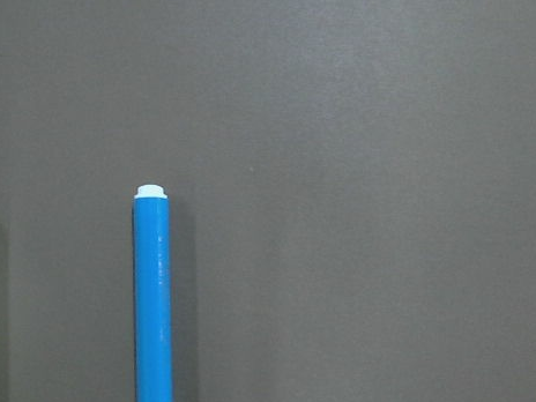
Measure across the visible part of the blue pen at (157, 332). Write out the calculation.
Actual size ~ 1.5 cm
Edge pixels: (136, 333), (170, 332)
Size in pixels = sqrt((170 - 136)**2 + (333 - 332)**2) = 34 px
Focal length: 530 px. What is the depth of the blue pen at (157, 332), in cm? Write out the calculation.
Distance = focal length * actual size / size in pixels = 530 * 1.5 / 34 = 23.4 cm
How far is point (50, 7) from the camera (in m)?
0.267
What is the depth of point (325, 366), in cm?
24.1
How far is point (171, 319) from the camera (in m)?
0.247
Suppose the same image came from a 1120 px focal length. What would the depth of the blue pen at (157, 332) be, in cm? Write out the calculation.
Distance = focal length * actual size / size in pixels = 1120 * 1.5 / 34 = 49.4 cm
